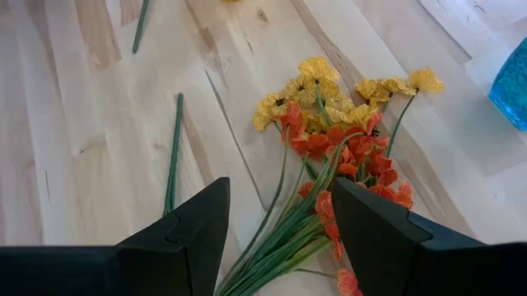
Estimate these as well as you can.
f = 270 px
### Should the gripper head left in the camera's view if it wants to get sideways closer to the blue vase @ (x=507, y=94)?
no

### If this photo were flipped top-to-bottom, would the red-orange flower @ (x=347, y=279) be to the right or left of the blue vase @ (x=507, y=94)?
left

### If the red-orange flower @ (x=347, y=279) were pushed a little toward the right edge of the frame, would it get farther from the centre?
yes

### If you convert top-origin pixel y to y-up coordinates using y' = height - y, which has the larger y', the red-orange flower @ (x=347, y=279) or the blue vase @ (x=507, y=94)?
the blue vase

